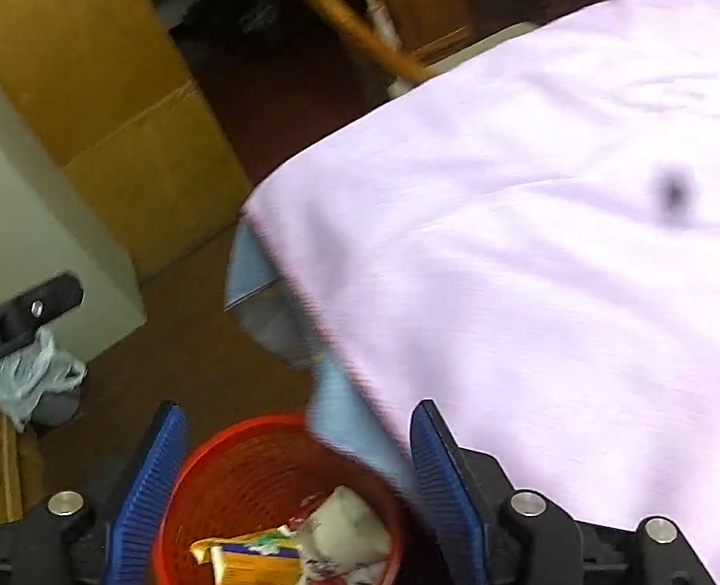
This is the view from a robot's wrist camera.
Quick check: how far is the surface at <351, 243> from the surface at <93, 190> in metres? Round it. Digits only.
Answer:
1.29
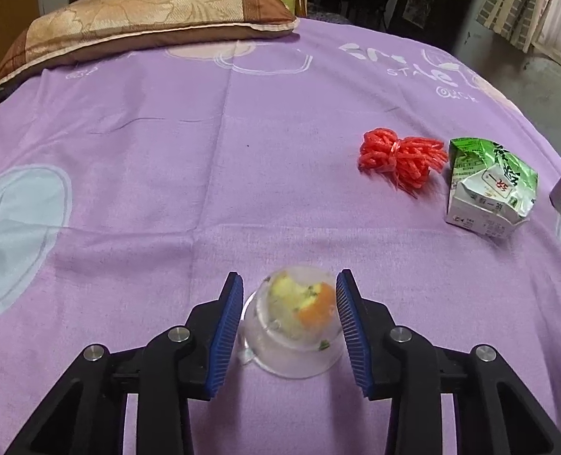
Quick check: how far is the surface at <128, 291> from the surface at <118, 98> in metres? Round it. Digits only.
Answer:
0.23
